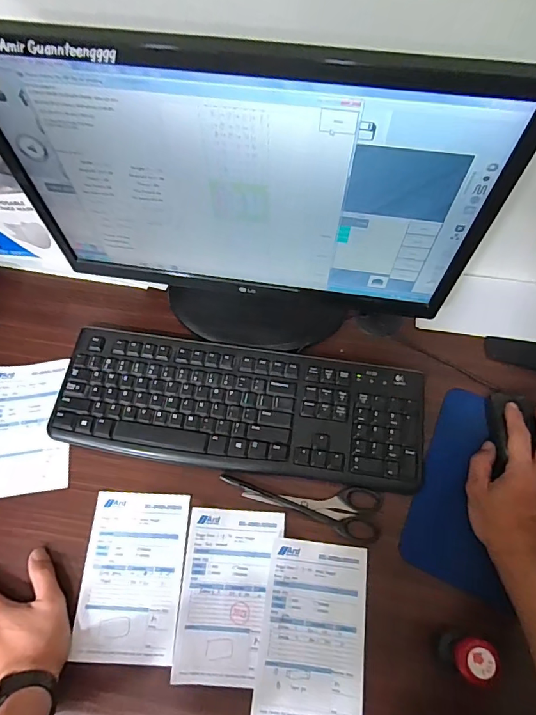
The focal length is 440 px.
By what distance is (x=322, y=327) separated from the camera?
1.883 ft

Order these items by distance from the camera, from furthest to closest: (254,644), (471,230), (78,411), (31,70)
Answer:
(78,411), (254,644), (471,230), (31,70)

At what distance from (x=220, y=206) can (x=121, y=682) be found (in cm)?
47.4

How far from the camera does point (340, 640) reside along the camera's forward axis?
445 millimetres

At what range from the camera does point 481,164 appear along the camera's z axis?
328 millimetres

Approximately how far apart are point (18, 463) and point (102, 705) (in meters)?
0.268

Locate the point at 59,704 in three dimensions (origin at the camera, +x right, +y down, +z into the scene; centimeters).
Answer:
(-19.9, 33.0, 41.8)

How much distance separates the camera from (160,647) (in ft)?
1.460

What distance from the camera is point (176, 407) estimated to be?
529mm

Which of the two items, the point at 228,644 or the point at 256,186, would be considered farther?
the point at 228,644

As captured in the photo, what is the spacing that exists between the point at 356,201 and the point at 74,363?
1.285 feet

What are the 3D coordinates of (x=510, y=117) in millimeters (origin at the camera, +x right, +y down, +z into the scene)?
(162, -161, 294)

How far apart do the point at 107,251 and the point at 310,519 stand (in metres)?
0.377

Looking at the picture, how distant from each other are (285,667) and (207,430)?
0.252 meters

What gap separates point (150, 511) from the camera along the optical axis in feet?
1.633

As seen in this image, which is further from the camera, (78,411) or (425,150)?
(78,411)

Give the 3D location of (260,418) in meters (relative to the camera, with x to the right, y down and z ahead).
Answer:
(-0.009, 0.072, 0.520)

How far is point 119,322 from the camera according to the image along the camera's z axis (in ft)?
2.231

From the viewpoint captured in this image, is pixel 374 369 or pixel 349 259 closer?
pixel 349 259

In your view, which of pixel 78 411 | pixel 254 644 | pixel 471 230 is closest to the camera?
pixel 471 230

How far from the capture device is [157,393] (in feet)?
1.757

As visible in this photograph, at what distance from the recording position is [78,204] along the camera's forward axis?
440 millimetres

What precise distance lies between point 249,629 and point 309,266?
0.383 metres
